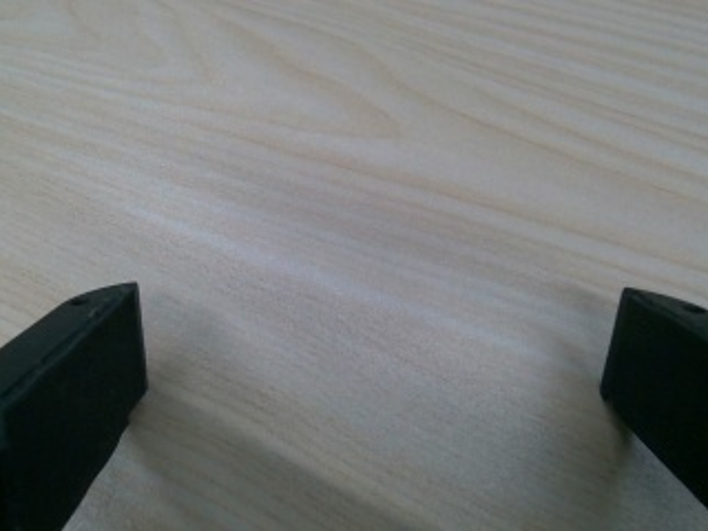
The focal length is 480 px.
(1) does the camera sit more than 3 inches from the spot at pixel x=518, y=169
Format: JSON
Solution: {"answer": true}
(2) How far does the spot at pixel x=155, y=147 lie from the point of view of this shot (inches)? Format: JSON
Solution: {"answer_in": 4.8}
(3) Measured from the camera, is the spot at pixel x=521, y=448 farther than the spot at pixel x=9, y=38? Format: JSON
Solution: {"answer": false}
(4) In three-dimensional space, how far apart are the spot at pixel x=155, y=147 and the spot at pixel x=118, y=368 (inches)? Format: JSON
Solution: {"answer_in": 2.8}
